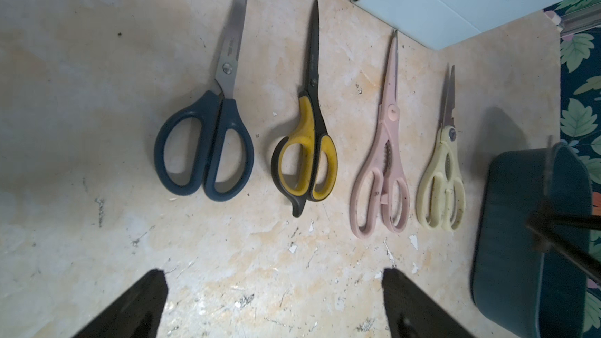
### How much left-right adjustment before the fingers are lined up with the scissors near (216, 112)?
Just about 45mm to the left.

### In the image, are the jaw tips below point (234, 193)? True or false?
True.

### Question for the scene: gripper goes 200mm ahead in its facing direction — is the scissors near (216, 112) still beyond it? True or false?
false

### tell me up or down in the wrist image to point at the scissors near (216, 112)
Up, toward the scissors near (216, 112).

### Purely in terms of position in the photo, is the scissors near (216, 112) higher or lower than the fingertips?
In the photo, the scissors near (216, 112) appears higher than the fingertips.

